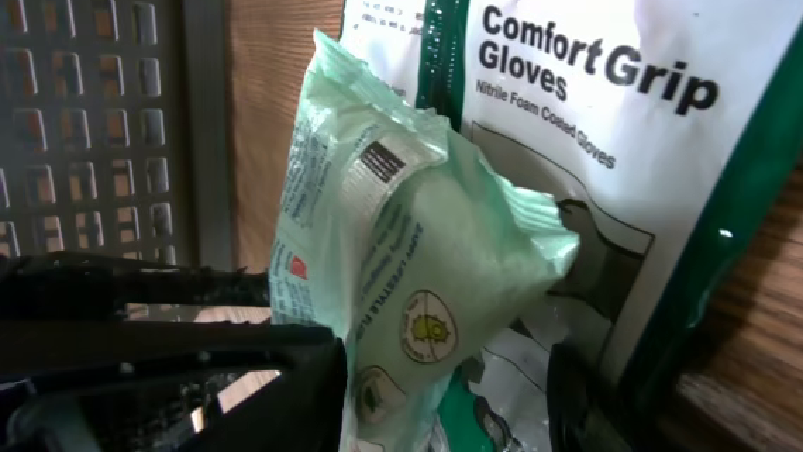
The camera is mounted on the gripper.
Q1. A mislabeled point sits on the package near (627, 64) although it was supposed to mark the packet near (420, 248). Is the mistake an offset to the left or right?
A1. right

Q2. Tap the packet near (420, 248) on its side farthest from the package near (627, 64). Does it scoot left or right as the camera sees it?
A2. right

